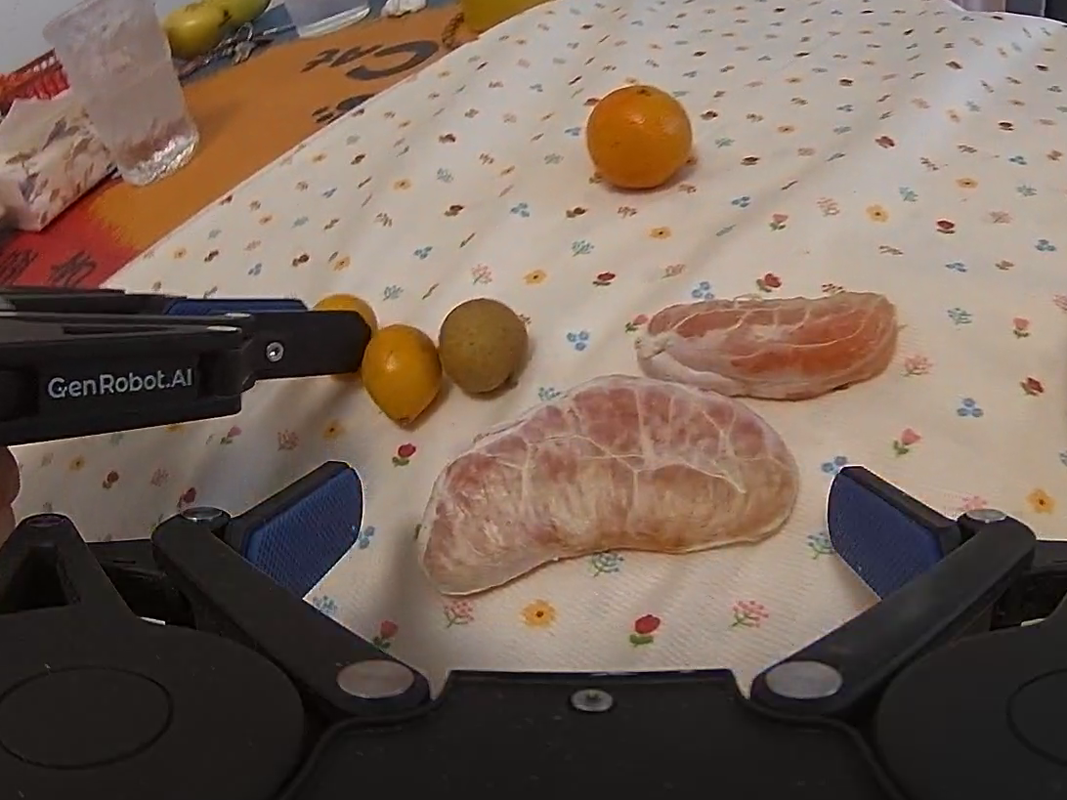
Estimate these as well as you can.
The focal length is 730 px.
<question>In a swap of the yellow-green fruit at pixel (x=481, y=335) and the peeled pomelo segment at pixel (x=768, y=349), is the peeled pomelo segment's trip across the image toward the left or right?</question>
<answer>left</answer>
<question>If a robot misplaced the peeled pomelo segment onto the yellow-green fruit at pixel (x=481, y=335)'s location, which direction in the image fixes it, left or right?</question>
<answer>right</answer>
